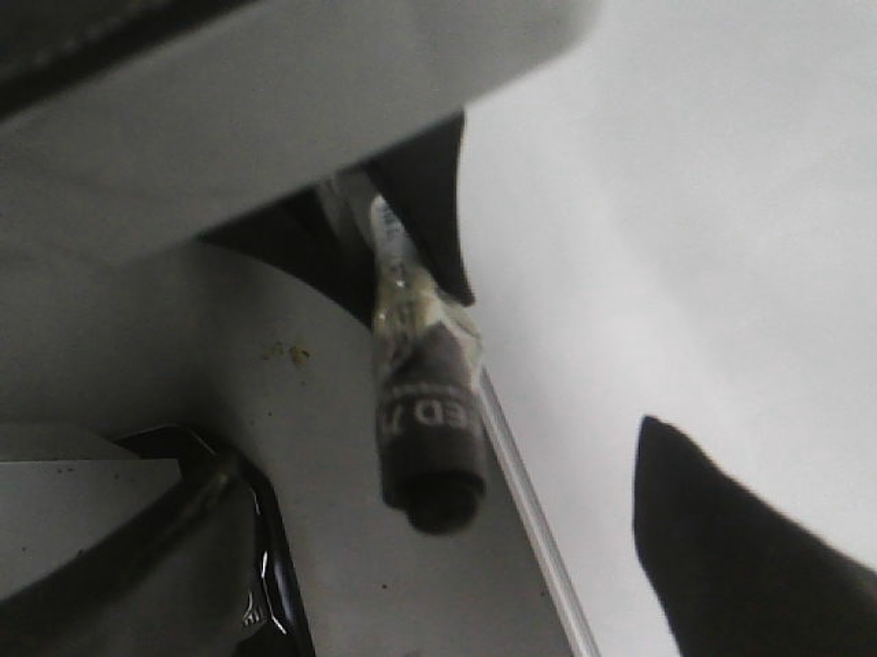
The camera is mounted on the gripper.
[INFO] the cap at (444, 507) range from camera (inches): 4.7
